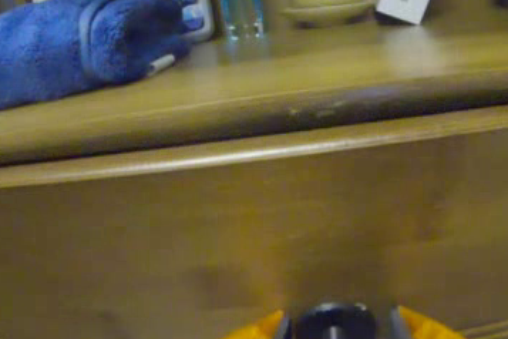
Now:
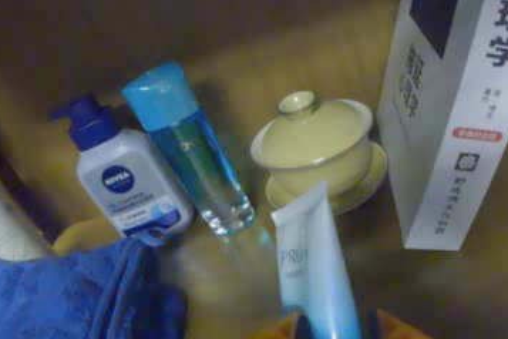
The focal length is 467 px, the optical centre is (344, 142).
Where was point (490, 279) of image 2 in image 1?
[436, 28]
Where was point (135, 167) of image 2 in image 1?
out of view
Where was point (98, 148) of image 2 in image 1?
out of view
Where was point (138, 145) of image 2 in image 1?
out of view
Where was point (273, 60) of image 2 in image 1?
out of view
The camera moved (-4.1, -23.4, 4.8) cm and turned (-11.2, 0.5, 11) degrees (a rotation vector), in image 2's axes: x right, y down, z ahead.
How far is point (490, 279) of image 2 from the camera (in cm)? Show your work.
In image 1: (436, 28)
Lens distortion: too large to triangulate
Estimated depth ≈ 22.6 cm
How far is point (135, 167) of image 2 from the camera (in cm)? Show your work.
In image 1: out of view, so can't triangulate
Estimated depth ≈ 29.6 cm
